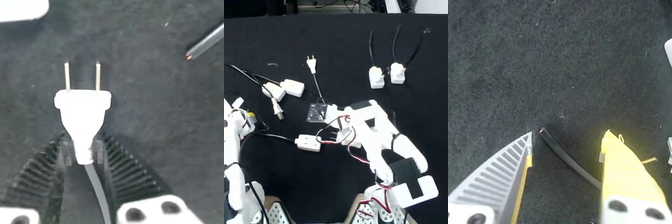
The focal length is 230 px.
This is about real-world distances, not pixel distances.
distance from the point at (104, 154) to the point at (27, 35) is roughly 6.2 cm
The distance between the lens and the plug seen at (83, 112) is 10.3 cm.
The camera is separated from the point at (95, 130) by 10.9 cm.
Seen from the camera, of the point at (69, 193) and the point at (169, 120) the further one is the point at (69, 193).
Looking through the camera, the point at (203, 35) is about 9.4 cm away.
